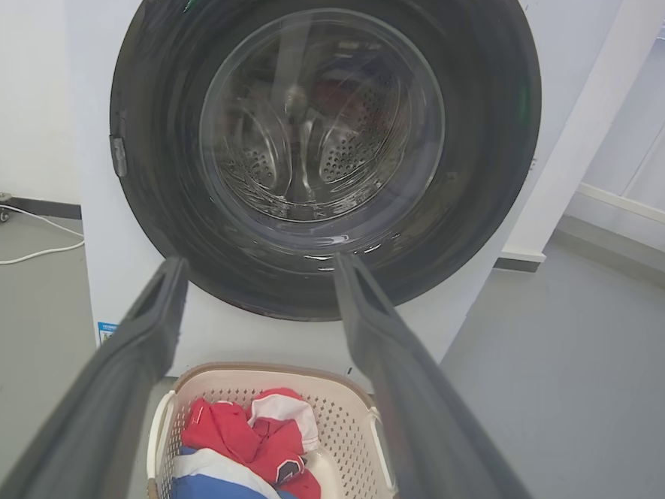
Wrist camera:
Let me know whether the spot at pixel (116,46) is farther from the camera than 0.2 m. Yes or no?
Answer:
yes
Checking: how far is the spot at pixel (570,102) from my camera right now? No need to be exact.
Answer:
0.48 m
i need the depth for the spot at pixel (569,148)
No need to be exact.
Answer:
1.19 m
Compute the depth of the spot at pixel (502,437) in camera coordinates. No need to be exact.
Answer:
0.75 m
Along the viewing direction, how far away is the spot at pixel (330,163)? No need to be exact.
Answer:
0.53 m
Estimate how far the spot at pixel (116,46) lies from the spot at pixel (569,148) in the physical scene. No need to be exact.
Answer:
1.26 m
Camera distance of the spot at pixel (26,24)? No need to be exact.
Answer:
0.75 m
